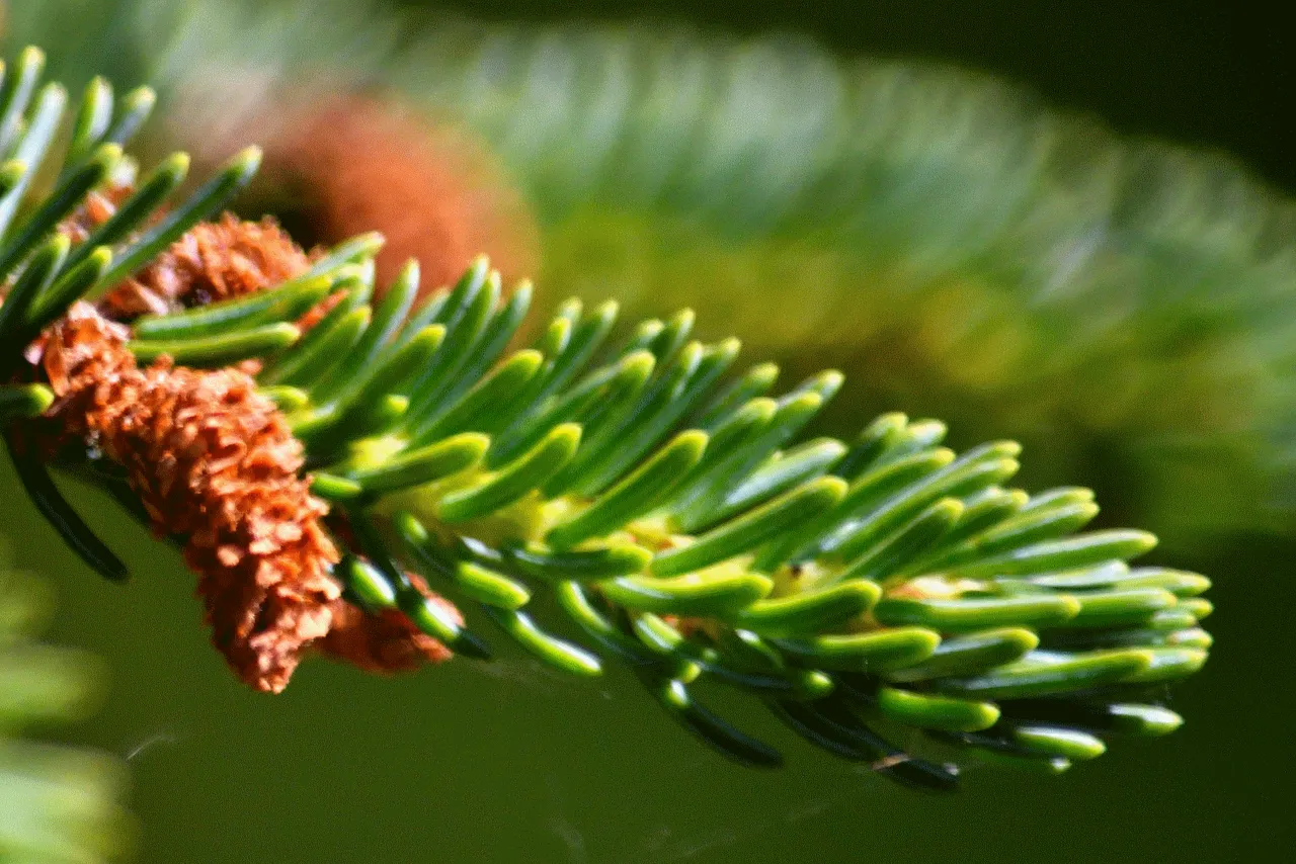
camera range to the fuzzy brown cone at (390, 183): 13.0 cm
